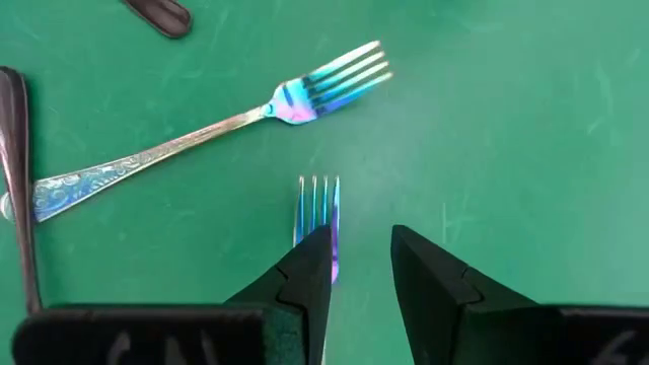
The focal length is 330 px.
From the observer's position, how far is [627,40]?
0.24m

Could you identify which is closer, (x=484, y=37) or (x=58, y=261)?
(x=58, y=261)

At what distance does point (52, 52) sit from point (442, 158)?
230 mm

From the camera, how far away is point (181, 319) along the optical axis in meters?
0.04

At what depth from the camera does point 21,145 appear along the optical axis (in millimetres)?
165

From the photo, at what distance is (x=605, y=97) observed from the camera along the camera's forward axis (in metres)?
0.24

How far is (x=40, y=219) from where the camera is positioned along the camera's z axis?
167 millimetres

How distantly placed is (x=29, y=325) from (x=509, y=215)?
0.24 metres

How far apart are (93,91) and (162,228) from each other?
0.08 m

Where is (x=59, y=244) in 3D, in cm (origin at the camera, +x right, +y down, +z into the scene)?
(-13.9, 3.1, 16.9)

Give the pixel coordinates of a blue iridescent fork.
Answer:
(336, 218)

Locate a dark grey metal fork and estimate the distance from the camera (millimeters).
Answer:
[15,183], 163 millimeters

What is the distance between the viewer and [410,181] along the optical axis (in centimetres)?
20.6

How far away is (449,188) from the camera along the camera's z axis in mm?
211

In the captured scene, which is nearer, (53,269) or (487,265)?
(53,269)

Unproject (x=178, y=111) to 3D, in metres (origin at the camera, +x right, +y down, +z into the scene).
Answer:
(-0.082, -0.041, 0.183)

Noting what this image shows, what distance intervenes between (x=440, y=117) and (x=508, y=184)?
6.5 cm

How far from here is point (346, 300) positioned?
19.4 centimetres

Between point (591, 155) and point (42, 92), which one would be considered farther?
point (591, 155)
